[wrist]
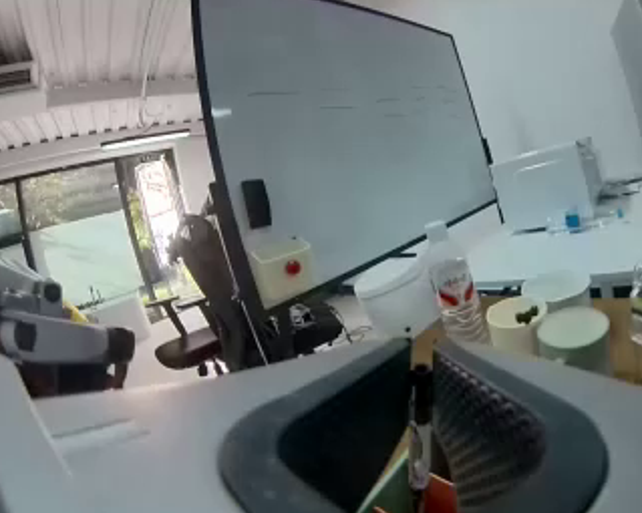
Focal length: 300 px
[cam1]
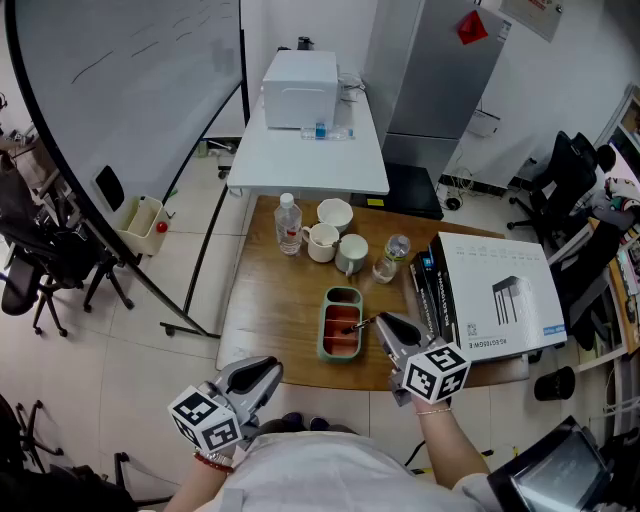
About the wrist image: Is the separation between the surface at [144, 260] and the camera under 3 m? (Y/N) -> N
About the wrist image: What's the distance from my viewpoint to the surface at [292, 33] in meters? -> Approx. 0.789 m
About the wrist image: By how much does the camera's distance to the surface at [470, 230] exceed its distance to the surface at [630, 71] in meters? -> Approx. 1.198 m
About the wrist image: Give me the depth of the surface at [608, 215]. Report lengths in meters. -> Approx. 0.595 m
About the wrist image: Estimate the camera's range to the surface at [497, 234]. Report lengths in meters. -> Approx. 1.002 m
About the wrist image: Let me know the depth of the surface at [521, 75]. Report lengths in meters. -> Approx. 1.279 m
